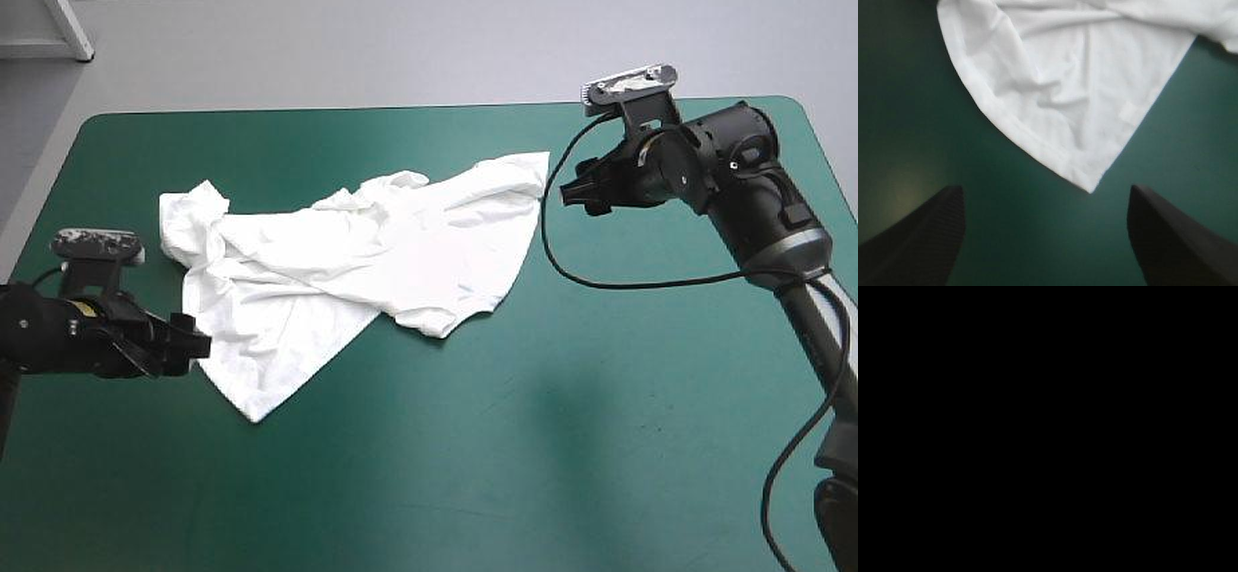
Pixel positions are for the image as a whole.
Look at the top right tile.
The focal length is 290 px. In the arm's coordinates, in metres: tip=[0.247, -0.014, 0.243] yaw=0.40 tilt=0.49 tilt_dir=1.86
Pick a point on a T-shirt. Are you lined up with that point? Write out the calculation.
T-shirt: pixel (1077, 78)
Going straight down, the gripper lands at: (1038, 181)
Gap right in the image ≈ 0.044 m
Gap up in the image ≈ 0.103 m
Image right, in the arm's axes = (cos(yaw), sin(yaw)) = (cos(0.40), sin(0.40)) = (0.921, 0.389)
Image up, in the arm's axes = (-sin(yaw), cos(yaw)) = (-0.389, 0.921)
Move = gap right × image right + gap up × image up = 0.044 × (0.921, 0.389) + 0.103 × (-0.389, 0.921) = (0.000, 0.112) m
Target = tip + move = (0.247, -0.014) + (0.000, 0.112) = (0.247, 0.098) m
Length of the move = √(0.000² + 0.112²) = 0.112 m
Lined up (within 0.02 m)? 0.112 ≥ 0.02, so no
